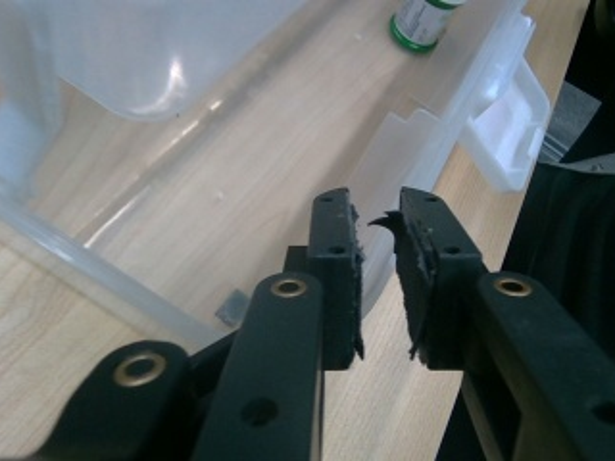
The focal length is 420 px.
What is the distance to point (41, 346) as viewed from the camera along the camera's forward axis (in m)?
0.17

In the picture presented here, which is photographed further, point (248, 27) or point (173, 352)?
point (248, 27)

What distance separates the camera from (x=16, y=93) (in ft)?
0.72

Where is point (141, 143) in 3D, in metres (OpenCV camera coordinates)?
(-0.085, -0.045, 0.223)

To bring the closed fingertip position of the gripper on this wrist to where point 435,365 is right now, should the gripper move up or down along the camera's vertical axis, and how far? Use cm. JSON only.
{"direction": "down", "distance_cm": 2.6}

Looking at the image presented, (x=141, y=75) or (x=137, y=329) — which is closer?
(x=137, y=329)

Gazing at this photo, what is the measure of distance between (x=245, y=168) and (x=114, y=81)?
0.277 ft

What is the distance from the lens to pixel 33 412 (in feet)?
0.55

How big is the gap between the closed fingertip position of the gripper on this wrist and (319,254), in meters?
0.03

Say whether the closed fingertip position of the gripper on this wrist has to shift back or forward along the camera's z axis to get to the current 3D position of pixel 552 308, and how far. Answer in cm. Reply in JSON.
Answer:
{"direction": "back", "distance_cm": 4.5}

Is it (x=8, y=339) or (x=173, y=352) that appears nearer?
(x=173, y=352)

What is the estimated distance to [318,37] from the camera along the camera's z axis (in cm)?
28.6

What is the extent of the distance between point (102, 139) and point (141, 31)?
0.252 ft

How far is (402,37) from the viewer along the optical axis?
295 mm

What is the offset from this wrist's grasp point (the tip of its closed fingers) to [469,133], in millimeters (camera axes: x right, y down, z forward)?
(49, -43, 59)

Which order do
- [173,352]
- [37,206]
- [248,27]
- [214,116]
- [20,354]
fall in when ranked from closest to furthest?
[173,352], [20,354], [37,206], [214,116], [248,27]

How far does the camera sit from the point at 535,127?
197 mm

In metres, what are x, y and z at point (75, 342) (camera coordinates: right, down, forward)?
(-0.094, 0.046, 0.179)

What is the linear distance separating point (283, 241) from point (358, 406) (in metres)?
0.09

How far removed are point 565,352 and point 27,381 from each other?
0.616ft

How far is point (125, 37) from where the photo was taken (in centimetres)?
24.6

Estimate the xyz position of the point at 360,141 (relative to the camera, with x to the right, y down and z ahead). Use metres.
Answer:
(0.033, -0.055, 0.257)

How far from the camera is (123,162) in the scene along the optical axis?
216mm

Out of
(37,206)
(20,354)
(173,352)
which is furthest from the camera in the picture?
(37,206)

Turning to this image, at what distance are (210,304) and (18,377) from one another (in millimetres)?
75

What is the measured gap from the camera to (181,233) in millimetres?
207

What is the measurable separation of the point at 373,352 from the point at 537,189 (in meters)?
0.19
